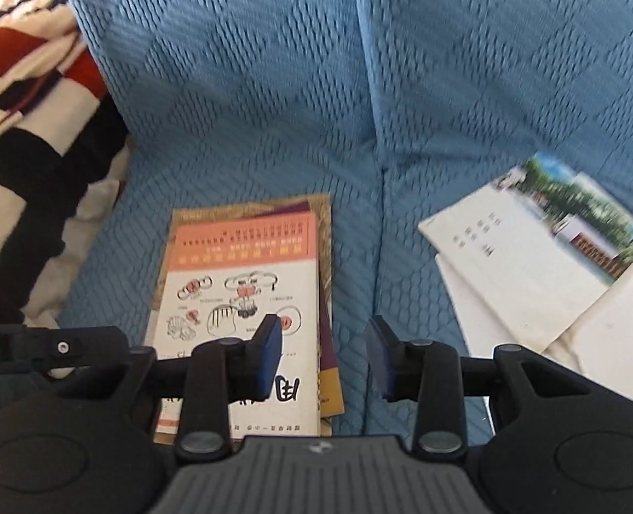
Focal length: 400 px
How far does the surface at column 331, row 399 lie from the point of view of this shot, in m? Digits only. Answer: 0.297
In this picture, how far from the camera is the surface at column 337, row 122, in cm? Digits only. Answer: 45.2
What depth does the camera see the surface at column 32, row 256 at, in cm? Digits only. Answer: 38.6
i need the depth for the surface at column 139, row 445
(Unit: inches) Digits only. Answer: 2.1
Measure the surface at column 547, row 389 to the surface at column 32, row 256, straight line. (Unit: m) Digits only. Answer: 0.494
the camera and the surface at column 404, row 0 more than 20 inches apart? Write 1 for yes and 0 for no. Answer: 0
